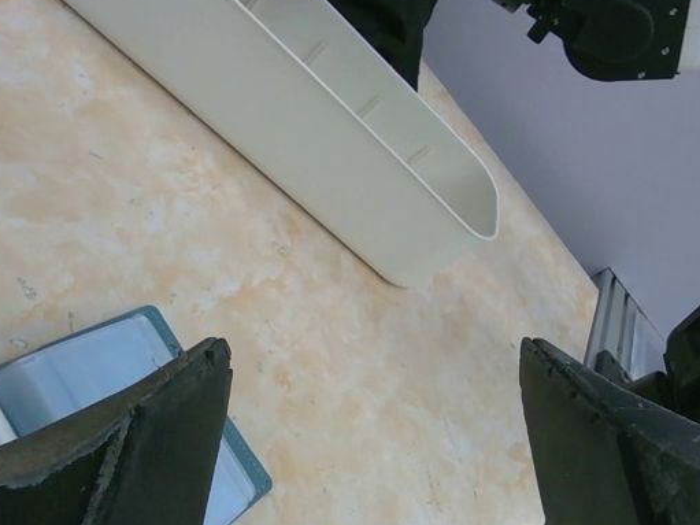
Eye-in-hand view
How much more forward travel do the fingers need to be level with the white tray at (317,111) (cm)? Approximately 22.2 centimetres.
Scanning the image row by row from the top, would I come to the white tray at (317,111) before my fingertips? Yes.
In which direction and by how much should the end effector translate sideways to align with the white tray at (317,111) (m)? Maybe 0.034 metres left.
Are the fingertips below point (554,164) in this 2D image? Yes.
